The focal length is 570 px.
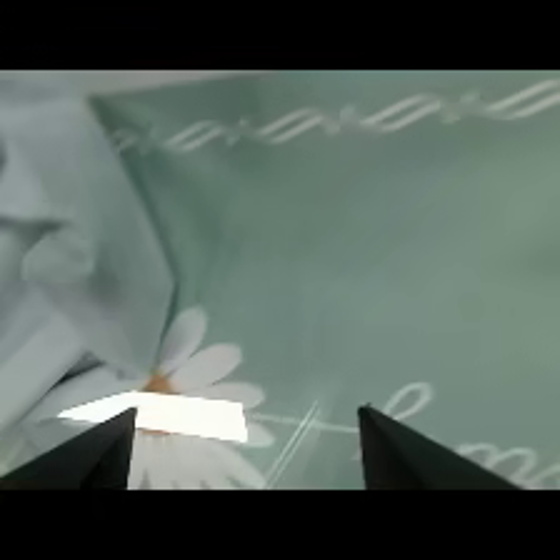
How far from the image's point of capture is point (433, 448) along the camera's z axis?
0.157m

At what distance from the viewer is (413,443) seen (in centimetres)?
16.1

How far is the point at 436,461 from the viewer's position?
148 millimetres

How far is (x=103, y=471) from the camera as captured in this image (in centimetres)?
16.0

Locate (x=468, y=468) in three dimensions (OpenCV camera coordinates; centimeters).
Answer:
(5.6, 3.9, 14.3)

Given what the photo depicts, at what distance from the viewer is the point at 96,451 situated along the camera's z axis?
0.509ft

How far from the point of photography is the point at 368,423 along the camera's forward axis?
0.185 meters

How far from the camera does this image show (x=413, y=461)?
15.1 cm

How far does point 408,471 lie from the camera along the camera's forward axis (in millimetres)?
154

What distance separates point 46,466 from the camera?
14.2 centimetres
